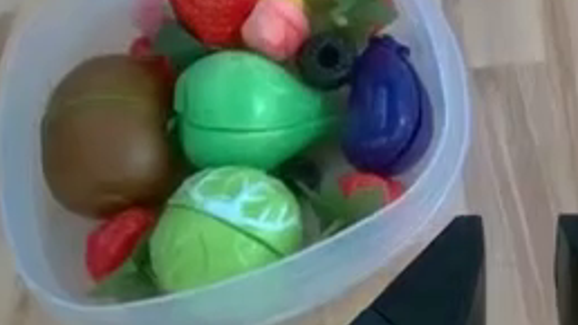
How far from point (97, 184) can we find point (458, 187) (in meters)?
0.136

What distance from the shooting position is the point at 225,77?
284 mm

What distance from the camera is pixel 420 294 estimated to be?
0.078 meters

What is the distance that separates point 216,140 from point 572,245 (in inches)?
8.10

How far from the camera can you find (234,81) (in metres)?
0.283

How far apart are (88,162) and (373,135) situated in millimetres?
105

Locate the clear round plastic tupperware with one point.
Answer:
(32, 243)

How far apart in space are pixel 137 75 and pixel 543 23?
0.176m

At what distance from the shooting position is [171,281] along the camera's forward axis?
268mm

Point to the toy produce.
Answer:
(249, 119)

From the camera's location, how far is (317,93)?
0.960 feet

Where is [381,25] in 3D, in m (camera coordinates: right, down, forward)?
(0.038, -0.056, 0.296)

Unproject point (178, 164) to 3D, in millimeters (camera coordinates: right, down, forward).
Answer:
(-41, 0, 304)

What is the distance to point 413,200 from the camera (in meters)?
0.246

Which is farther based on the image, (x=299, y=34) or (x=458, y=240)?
(x=299, y=34)

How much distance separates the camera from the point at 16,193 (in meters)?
0.349

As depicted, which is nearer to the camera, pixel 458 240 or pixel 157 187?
pixel 458 240

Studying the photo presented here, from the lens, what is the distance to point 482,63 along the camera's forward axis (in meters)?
0.316

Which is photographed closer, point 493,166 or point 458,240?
point 458,240
